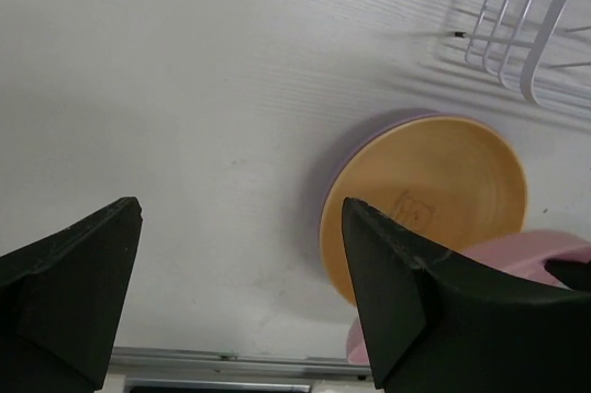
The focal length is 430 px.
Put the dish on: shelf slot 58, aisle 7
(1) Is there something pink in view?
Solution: Yes, there is a pink object at the lower right.
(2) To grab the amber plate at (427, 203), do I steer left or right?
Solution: right
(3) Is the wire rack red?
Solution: No, it's white.
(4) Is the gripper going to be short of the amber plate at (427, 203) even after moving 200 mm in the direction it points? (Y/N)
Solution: N
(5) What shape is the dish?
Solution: The dish is round.
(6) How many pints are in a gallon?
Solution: 8 pints
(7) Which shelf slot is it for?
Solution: Slot 58
